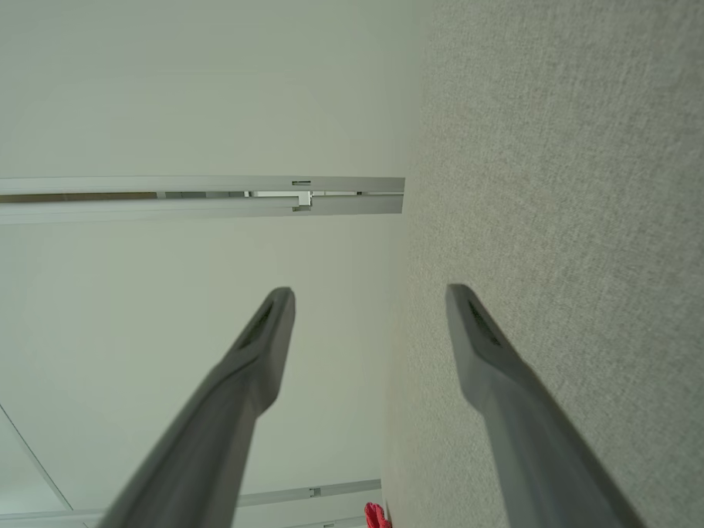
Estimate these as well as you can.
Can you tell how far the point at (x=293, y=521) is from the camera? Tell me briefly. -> 1151 mm, roughly.
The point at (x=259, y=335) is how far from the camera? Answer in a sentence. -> The camera is 92 mm from the point at (x=259, y=335).
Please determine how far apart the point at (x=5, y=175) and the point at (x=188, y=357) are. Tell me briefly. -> 500 mm
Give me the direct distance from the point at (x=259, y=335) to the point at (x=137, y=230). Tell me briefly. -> approx 761 mm
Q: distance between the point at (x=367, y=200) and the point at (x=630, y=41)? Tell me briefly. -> About 640 mm, straight-line.
